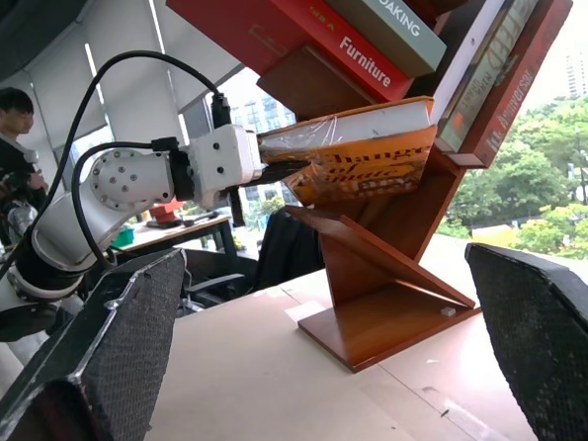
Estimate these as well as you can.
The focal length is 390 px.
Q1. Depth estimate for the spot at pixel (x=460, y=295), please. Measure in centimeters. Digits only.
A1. 51.1

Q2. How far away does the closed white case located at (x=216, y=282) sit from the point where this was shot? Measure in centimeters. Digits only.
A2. Not visible.

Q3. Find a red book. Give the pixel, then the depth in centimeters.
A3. (x=304, y=27), 33.9 cm

